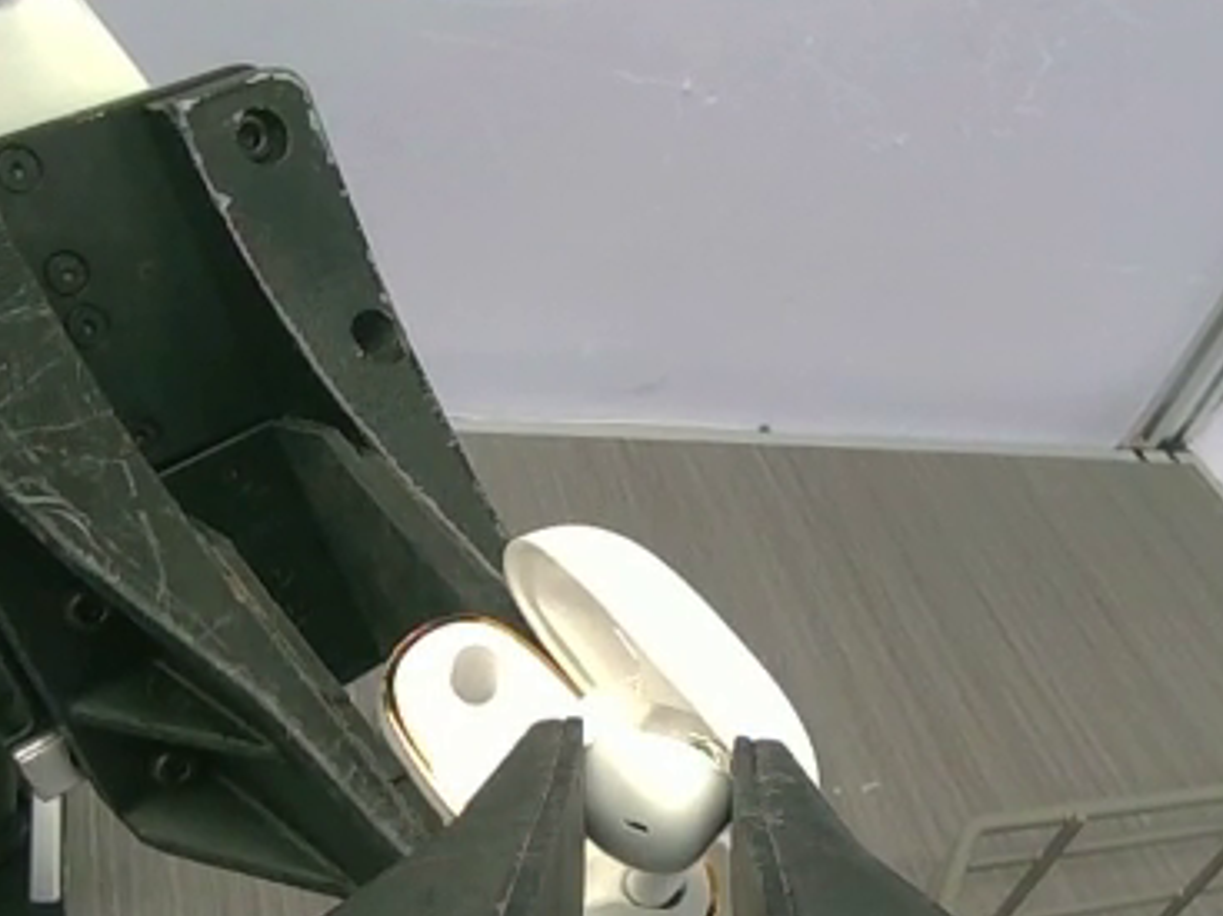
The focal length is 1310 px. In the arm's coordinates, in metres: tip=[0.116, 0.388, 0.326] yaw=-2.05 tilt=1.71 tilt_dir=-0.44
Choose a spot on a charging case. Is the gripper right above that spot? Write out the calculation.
Charging case: at (624, 634)
Where the gripper would land: (653, 771)
Gap right in the image ≈ -0.005 m
Gap up in the image ≈ 0.019 m
Image right, in the arm's axes = (cos(yaw), sin(yaw)) = (cos(-2.05), sin(-2.05)) = (-0.461, -0.887)
Image up, in the arm's axes = (-sin(yaw), cos(yaw)) = (0.887, -0.461)
Move = gap right * image right + gap up * image up = -0.005 * (-0.461, -0.887) + 0.019 * (0.887, -0.461) = (0.019, -0.004) m
Goal = tip + move = (0.116, 0.388) + (0.019, -0.004) = (0.135, 0.384) m
Distance to move = sqrt(0.019^2 + (-0.004)^2) = 0.019 m
Lined up (within 0.02 m)? 0.019 < 0.02, so yes
